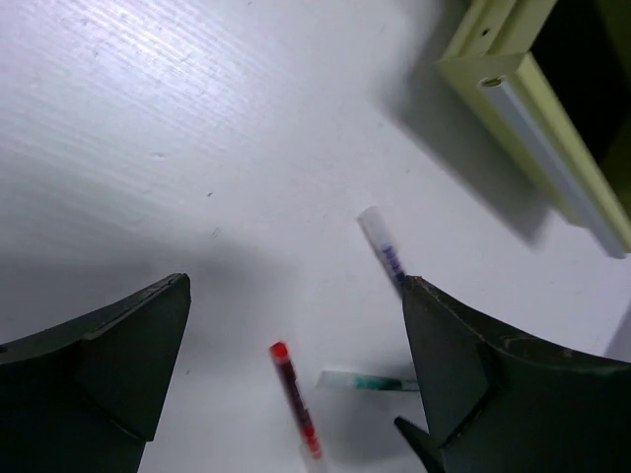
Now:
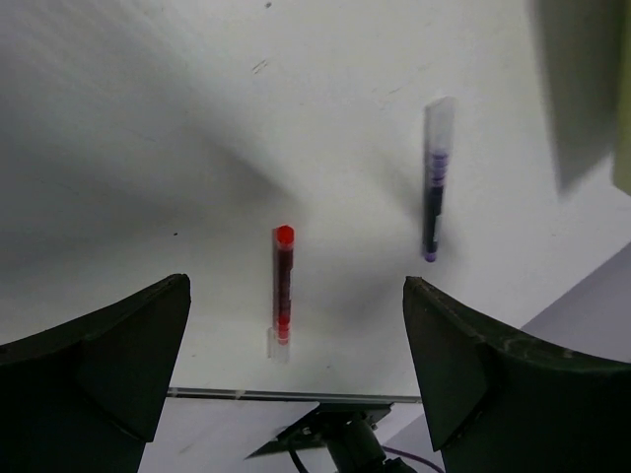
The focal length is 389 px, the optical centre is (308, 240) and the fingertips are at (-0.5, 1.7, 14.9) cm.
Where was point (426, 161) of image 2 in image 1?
[379, 257]
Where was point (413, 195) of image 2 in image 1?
[382, 286]
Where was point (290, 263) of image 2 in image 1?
[293, 373]
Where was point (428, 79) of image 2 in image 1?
[347, 200]
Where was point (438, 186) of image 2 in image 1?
[399, 273]
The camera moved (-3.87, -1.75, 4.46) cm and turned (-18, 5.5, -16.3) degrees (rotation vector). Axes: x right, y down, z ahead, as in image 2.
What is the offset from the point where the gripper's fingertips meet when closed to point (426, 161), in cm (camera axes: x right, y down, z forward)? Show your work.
Same point in image 1: (379, 257)
Lens distortion: small
Corrected for the turn = (379, 257) rotated by (18, -5.5, 16.3) degrees = (353, 149)
Parallax in x = 353 - 426 = -73 px
Pixels from centre = 353 - 308 = 45 px
Depth = (focal length × move right - pixels from centre × move ahead) / parallax = (389 × (-3.87) - 45 × 4.46) / (-73) = (-1505.43 - 200.7) / (-73) = -1706.13 / (-73) = 23.4 cm
Right of the camera = (x - centre x) × depth / focal length = (426 - 308) × 23.4 / 389 = 7.1 cm
Down from the camera = (y - centre y) × depth / focal length = (161 - 240) × 23.4 / 389 = -4.8 cm
Offset = (right, down, depth) - fingertips = (7.1, -4.8, 23.4) - (-0.5, 1.7, 14.9) = (7.6, -6.5, 8.5) cm
Is that point where the fingertips would close? no
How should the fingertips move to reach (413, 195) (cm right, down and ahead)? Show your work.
Same point in image 1: (382, 286)
Lens distortion: small
Corrected for the turn = (382, 286) rotated by (18, -5.5, 16.3) degrees = (346, 178)
Parallax in x = 346 - 413 = -67 px
Pixels from centre = 346 - 308 = 38 px
Depth = (focal length × move right - pixels from centre × move ahead) / parallax = (389 × (-3.87) - 38 × 4.46) / (-67) = (-1505.43 - 169.48) / (-67) = -1674.91 / (-67) = 25.0 cm
Right of the camera = (x - centre x) × depth / focal length = (413 - 308) × 25.0 / 389 = 6.7 cm
Down from the camera = (y - centre y) × depth / focal length = (195 - 240) × 25.0 / 389 = -2.9 cm
Offset = (right, down, depth) - fingertips = (6.7, -2.9, 25.0) - (-0.5, 1.7, 14.9) = (7.2, -4.6, 10.1) cm
Is that point where the fingertips would close? no
